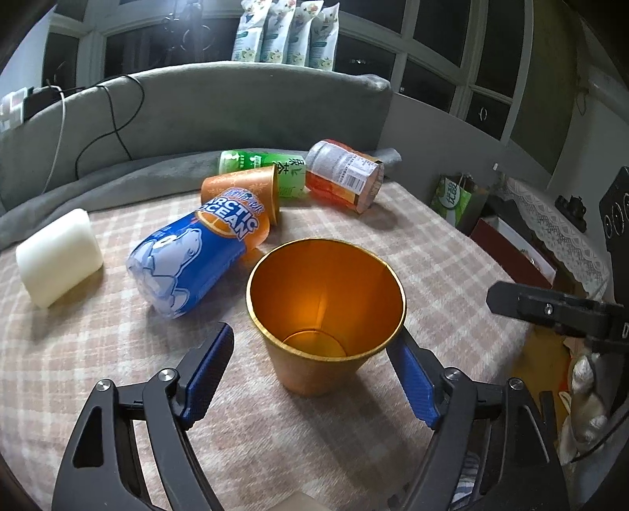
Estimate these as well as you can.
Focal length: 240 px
Prompt: From the camera, how far is the blue bottle at pixel <200, 256>?
Response: The depth is 161 mm.

Prompt: Depth reading at the orange cup at pixel <326, 314>?
Response: 162 mm from the camera.

Prompt: What is the true 3D distance from the green bottle at pixel <292, 175> to the blue bottle at pixel <200, 256>?
Response: I get 190 mm.

Prompt: Find the distance between the checked blanket at pixel <432, 267> and the camera.
Response: 266 mm, roughly.

Prompt: What distance is the green bottle at pixel <292, 175> from the camera at?
Response: Somewhere near 307 mm.

